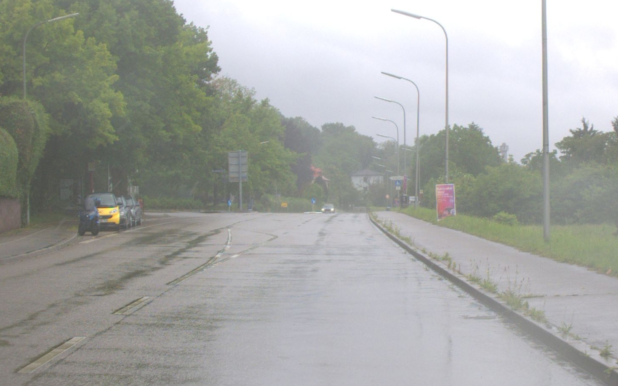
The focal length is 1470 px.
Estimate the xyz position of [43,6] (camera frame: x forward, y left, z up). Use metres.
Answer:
(61.67, 11.12, 7.76)

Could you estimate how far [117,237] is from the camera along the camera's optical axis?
57.6 m

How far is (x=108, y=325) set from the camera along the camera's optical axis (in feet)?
54.4

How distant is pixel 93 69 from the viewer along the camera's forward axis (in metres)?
65.8

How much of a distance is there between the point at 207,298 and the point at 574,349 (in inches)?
305

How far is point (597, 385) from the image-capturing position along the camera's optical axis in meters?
11.6

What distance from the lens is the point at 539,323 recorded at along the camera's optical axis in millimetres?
15970

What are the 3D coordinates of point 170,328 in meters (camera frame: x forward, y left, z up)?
(16.14, 1.53, -1.48)

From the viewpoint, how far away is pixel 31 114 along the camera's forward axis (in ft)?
183

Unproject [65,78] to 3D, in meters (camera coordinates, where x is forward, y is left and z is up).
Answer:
(63.53, 10.53, 4.93)

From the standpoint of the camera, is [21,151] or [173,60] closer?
[21,151]

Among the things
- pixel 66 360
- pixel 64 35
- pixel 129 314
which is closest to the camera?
pixel 66 360

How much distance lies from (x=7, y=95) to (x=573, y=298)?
155 feet

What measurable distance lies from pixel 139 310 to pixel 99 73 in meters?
48.6

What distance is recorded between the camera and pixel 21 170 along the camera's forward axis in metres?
51.5

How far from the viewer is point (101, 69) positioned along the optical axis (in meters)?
63.9

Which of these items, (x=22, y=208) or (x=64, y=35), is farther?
(x=64, y=35)

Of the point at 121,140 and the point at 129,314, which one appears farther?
the point at 121,140

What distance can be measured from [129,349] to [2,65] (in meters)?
42.2

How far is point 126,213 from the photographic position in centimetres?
5774

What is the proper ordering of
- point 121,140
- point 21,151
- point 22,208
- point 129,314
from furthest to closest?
point 121,140 > point 22,208 > point 21,151 > point 129,314

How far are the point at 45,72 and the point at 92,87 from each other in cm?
280

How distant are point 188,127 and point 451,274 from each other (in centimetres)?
5122
